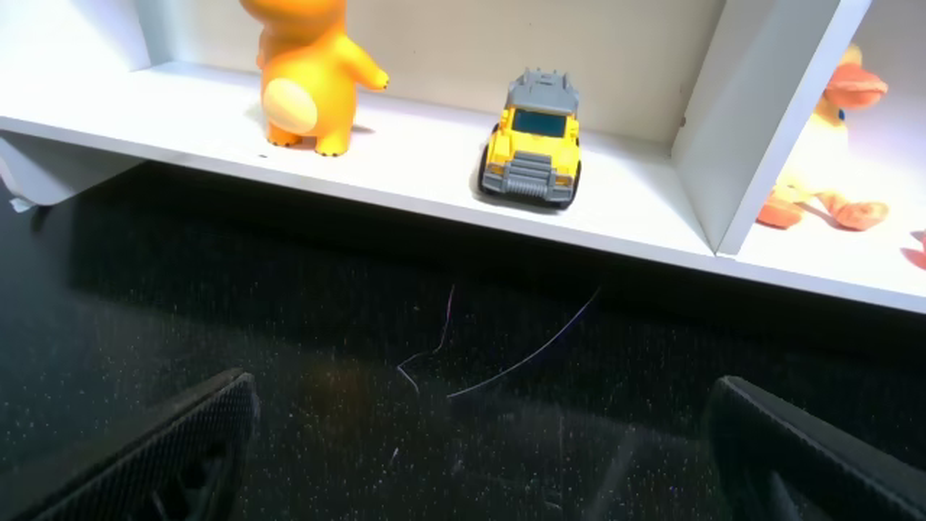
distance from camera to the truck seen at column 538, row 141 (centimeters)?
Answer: 28.5 cm.
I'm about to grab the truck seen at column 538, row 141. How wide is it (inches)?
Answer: 2.1 in.
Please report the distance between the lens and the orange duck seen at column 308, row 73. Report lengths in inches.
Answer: 12.0 in.
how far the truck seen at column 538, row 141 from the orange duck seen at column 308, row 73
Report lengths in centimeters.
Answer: 15.5 cm.
